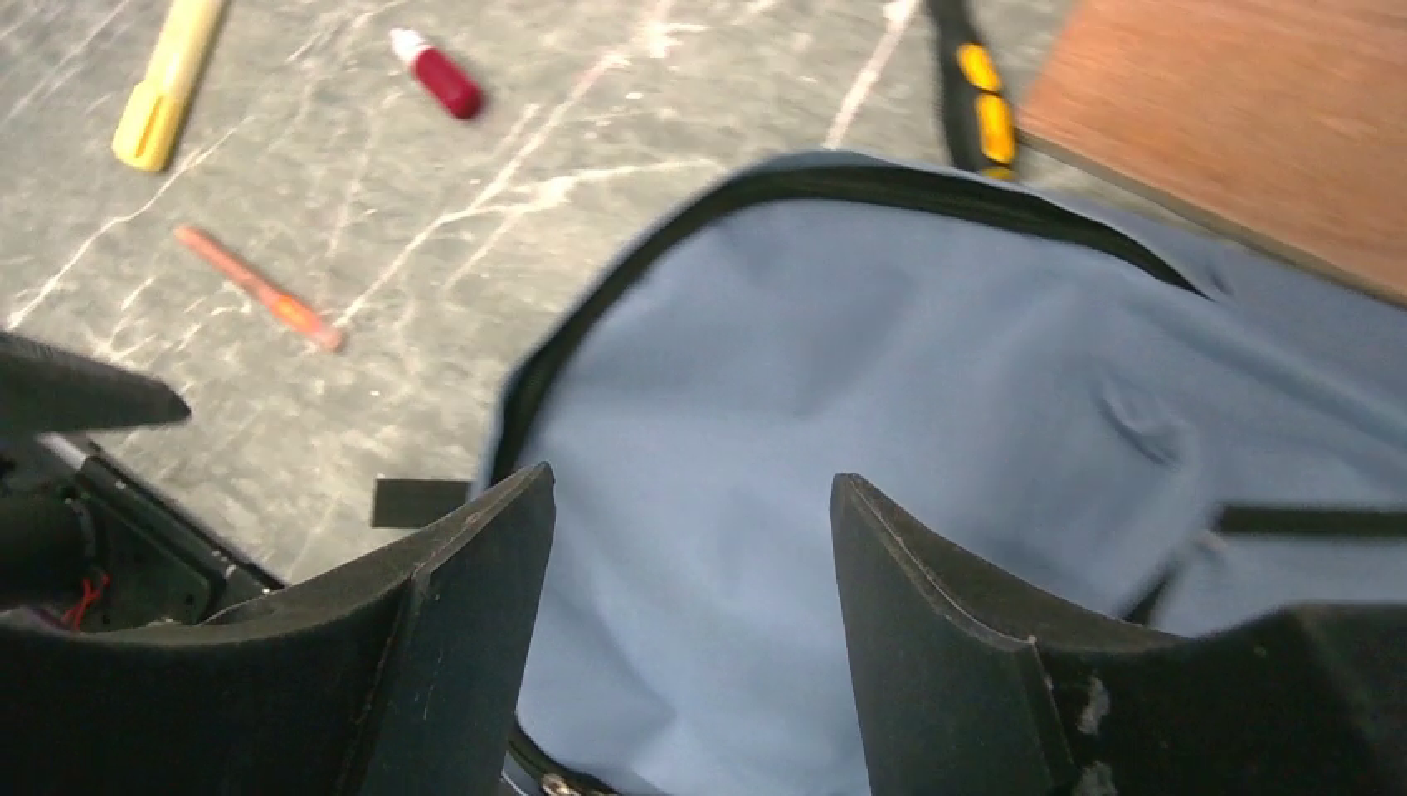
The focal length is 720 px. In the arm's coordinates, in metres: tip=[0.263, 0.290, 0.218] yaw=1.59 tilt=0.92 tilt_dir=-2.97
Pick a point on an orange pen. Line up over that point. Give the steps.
Orange pen: at (291, 310)
Where the gripper would land: (767, 455)
Error right in the picture ≈ -0.272 m
Error up in the picture ≈ 0.074 m
Picture right, in the arm's axes = (cos(yaw), sin(yaw)) = (cos(1.59), sin(1.59)) = (-0.019, 1.000)
Picture up, in the arm's axes = (-sin(yaw), cos(yaw)) = (-1.000, -0.019)
Move = error right · picture right + error up · picture up = -0.272 · (-0.019, 1.000) + 0.074 · (-1.000, -0.019) = (-0.069, -0.273) m
New position = tip + move = (0.263, 0.290) + (-0.069, -0.273) = (0.194, 0.017) m
Length of the move = √((-0.069)² + (-0.273)²) = 0.282 m
Lined up to begin with (within 0.02 m)? 0.282 ≥ 0.02, so no
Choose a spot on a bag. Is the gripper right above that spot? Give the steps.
Bag: at (944, 332)
Where the gripper would land: (767, 455)
Error right in the picture ≈ 0.065 m
Error up in the picture ≈ 0.045 m
Picture right, in the arm's axes = (cos(yaw), sin(yaw)) = (cos(1.59), sin(1.59)) = (-0.019, 1.000)
Picture up, in the arm's axes = (-sin(yaw), cos(yaw)) = (-1.000, -0.019)
Move = error right · picture right + error up · picture up = 0.065 · (-0.019, 1.000) + 0.045 · (-1.000, -0.019) = (-0.046, 0.064) m
New position = tip + move = (0.263, 0.290) + (-0.046, 0.064) = (0.217, 0.354) m
Length of the move = √((-0.046)² + 0.064²) = 0.079 m
Lined up (within 0.02 m)? 0.079 ≥ 0.02, so no
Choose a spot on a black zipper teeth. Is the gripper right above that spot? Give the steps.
Black zipper teeth: at (886, 186)
Where the gripper would land: (767, 455)
Error right in the picture ≈ 0.045 m
Error up in the picture ≈ 0.096 m
Picture right, in the arm's axes = (cos(yaw), sin(yaw)) = (cos(1.59), sin(1.59)) = (-0.019, 1.000)
Picture up, in the arm's axes = (-sin(yaw), cos(yaw)) = (-1.000, -0.019)
Move = error right · picture right + error up · picture up = 0.045 · (-0.019, 1.000) + 0.096 · (-1.000, -0.019) = (-0.097, 0.043) m
New position = tip + move = (0.263, 0.290) + (-0.097, 0.043) = (0.166, 0.333) m
Length of the move = √((-0.097)² + 0.043²) = 0.106 m
Lined up (within 0.02 m)? 0.106 ≥ 0.02, so no
